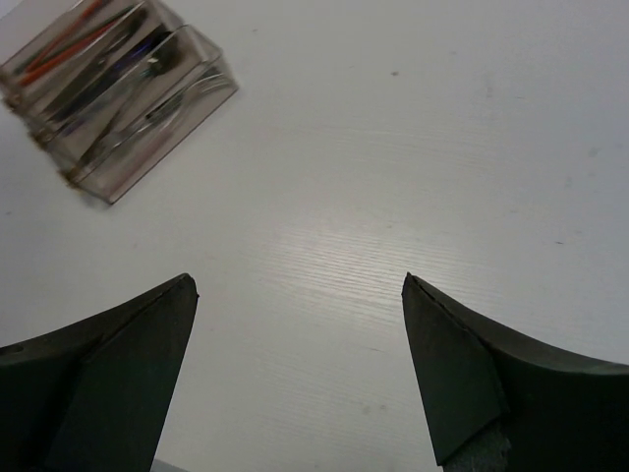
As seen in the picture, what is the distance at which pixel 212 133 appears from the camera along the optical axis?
1.592 ft

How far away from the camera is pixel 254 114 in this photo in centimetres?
48.4

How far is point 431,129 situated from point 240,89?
249 mm

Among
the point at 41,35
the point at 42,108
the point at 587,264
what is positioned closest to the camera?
the point at 587,264

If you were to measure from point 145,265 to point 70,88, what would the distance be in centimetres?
31.2

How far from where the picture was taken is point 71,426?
0.074 m

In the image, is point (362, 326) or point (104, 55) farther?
point (104, 55)

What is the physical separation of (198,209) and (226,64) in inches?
7.27

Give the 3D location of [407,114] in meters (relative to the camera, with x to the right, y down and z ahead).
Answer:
(0.108, -0.148, 0.447)

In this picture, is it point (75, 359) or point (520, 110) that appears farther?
point (520, 110)

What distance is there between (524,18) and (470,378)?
0.527 meters

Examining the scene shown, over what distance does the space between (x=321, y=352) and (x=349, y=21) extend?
1.381 feet

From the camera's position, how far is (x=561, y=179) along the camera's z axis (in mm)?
394

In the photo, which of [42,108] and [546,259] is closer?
[546,259]

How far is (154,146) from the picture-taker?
49.2 cm

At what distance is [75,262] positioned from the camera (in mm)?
463

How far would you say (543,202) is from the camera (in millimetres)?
390

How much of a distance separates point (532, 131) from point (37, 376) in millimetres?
473

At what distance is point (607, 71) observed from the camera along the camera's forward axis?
42.2 cm

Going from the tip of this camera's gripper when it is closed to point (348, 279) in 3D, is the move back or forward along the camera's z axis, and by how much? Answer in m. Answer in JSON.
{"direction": "forward", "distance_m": 0.250}

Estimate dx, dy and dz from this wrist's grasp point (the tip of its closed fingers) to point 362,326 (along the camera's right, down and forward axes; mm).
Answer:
(53, 68, 233)

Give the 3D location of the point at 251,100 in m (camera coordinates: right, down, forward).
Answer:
(-0.081, -0.180, 0.491)

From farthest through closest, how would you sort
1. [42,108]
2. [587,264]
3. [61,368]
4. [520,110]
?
1. [42,108]
2. [520,110]
3. [587,264]
4. [61,368]

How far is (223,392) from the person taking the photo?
386mm

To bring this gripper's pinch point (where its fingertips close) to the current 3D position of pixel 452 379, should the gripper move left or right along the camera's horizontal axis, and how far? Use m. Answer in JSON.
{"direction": "right", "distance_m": 0.042}

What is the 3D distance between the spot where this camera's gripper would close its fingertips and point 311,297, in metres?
0.254

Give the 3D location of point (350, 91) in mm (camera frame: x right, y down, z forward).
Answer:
(44, -183, 470)
